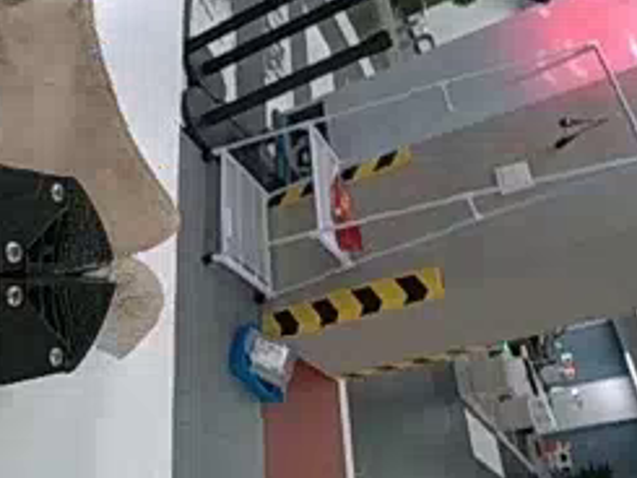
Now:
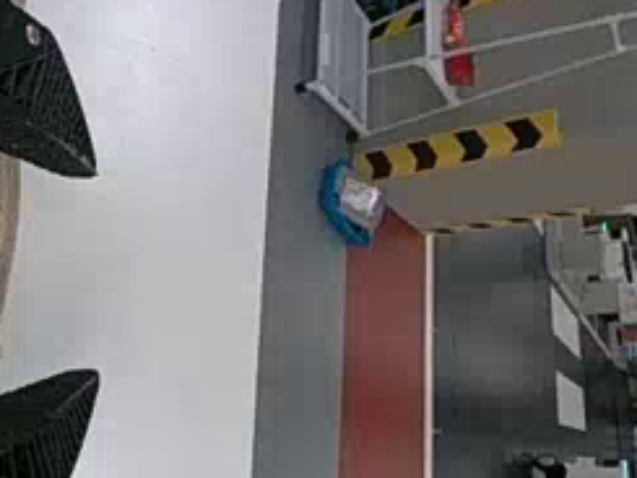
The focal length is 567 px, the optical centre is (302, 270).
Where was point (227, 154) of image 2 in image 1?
[135, 432]
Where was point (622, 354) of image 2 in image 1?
[544, 466]
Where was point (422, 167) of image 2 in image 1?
[326, 323]
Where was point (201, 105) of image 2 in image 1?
[112, 397]
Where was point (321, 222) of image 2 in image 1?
[233, 383]
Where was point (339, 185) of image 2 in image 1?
[249, 347]
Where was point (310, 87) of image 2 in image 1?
[216, 258]
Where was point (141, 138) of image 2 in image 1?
[62, 446]
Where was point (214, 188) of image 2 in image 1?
[125, 467]
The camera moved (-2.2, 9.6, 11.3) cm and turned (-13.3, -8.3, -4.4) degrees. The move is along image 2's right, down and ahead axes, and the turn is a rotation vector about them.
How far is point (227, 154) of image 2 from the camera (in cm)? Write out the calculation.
Match in image 1: (135, 432)
Lens distortion: small
With the camera's turn undone = (135, 432) rotated by (13.3, 8.3, 4.4) degrees = (219, 284)
Shift in y = 284 - 154 = 130 px
Pixels from centre = 284 - 270 = 14 px
Depth = (focal length * move down - pixels from centre * move ahead) / shift = (567 * 9.6 - 14 * 11.3) / 130 = (5443.2 - 158.2) / 130 = 5285 / 130 = 40.7 cm
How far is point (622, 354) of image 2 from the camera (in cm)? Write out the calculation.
Match in image 1: (544, 466)
Lens distortion: small
With the camera's turn undone = (544, 466) rotated by (13.3, 8.3, 4.4) degrees = (619, 357)
Shift in x = 619 - 622 = -3 px, too small to triangulate
Depth by eye ~ 1187.2 cm
